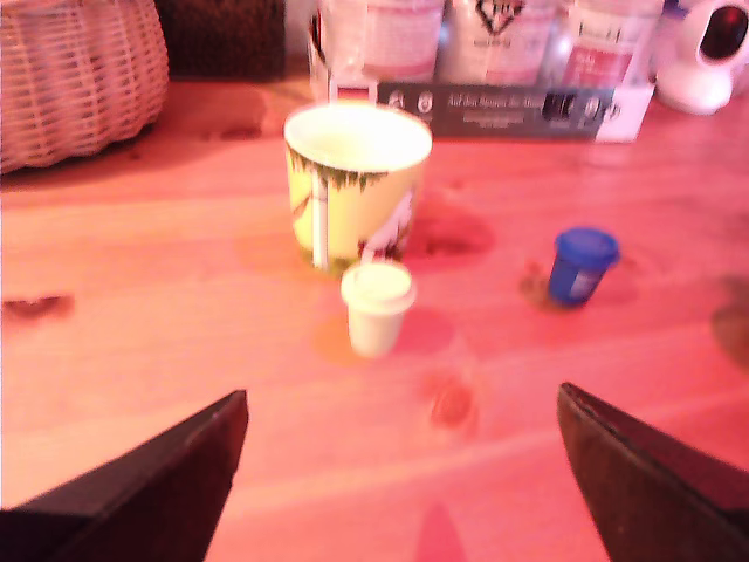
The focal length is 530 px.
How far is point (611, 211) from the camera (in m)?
0.418
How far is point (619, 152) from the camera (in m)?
0.506
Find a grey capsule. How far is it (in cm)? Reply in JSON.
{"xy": [377, 307], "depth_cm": 24.7}
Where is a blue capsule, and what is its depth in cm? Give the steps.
Pixel: (581, 265)
Endpoints: (576, 306), (591, 227)
Apparent span = sqrt((591 - 576)**2 + (306 - 227)**2) = 80 px
Real span ~ 4.8 cm
Distance = focal length * real span / apparent span = 530 * 4.8 / 80 = 31.8 cm
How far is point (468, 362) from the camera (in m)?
0.277
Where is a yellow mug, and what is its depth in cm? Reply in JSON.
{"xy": [357, 182], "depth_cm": 27.0}
